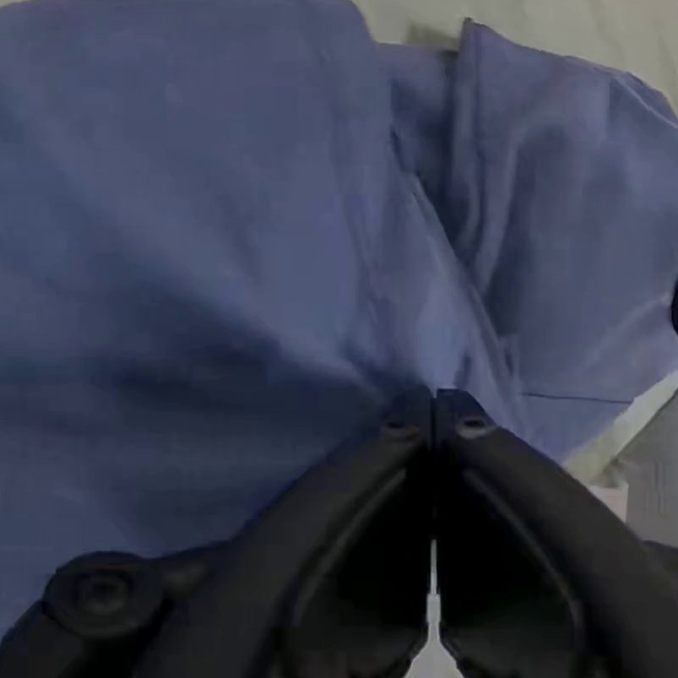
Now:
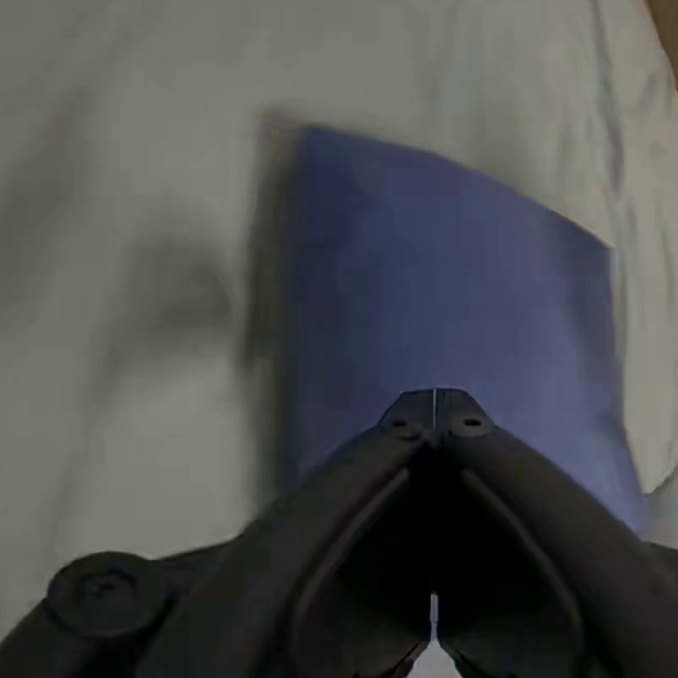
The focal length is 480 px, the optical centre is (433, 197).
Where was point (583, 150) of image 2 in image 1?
out of view
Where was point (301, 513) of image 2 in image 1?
on the gripper
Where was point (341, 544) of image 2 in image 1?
on the gripper
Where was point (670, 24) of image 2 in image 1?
out of view
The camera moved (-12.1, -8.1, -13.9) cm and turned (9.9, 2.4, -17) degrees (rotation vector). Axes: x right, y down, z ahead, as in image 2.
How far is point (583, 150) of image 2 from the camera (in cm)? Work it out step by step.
Same point in image 1: out of view, so can't triangulate
Depth by eye ≈ 38.0 cm
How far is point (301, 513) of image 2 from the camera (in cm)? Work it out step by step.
Same point in image 1: it moves with the camera, so can't triangulate
Depth by eye ≈ 6.3 cm
